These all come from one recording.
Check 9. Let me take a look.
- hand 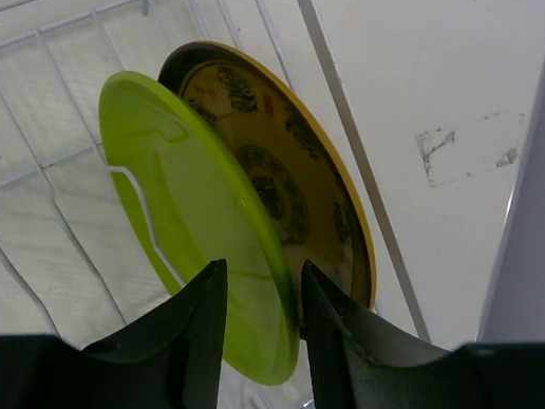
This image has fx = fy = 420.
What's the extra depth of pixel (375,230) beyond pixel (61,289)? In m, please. My estimate is 0.070 m.
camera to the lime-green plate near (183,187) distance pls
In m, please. It's 0.174 m away.
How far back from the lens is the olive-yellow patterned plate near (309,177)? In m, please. The depth is 0.167 m.
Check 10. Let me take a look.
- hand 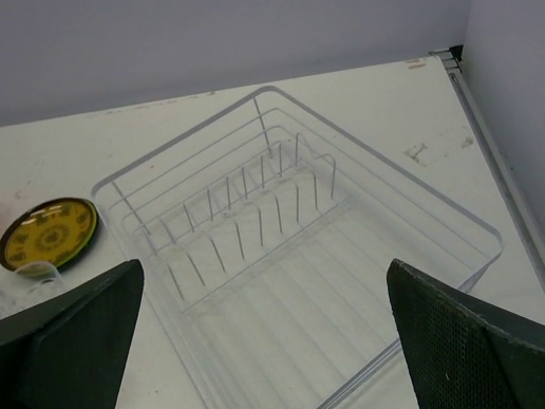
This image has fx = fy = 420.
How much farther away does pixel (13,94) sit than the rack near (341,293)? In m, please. Around 0.405 m deeper.
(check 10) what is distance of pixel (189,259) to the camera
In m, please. 0.580 m or so.
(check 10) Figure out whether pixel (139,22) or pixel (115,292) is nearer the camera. That's pixel (115,292).
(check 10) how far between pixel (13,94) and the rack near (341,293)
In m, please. I get 0.852 m.
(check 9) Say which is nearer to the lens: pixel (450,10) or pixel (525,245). Pixel (450,10) sits closer.
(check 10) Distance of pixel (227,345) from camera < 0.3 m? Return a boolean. false
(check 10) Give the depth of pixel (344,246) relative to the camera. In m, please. Around 0.545 m.
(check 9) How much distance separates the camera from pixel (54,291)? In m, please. Its depth is about 0.241 m.
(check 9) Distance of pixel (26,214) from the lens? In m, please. Depth: 0.230 m.
